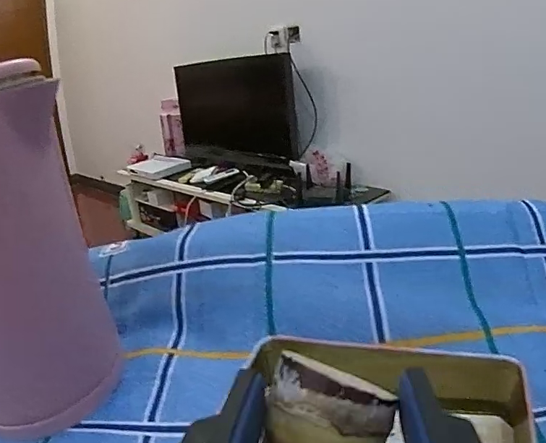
Question: Checking: how far is the point at <296, 14> from my camera right now?
Answer: In this image, the depth of the point at <296, 14> is roughly 1.68 meters.

Question: I need to know which of the point at <179, 128> and the point at <77, 142> is farther from the camera.
Answer: For the point at <179, 128> versus the point at <77, 142>, the deeper object is the point at <77, 142>.

Question: how much behind the point at <178, 238> is the point at <121, 91>
Answer: The point at <121, 91> is farther from the camera than the point at <178, 238> by 2.52 meters.

Question: Which lies at the greater depth: the point at <111, 183> or the point at <357, 300>?
Answer: Out of the point at <111, 183> and the point at <357, 300>, the one further from the camera is the point at <111, 183>.

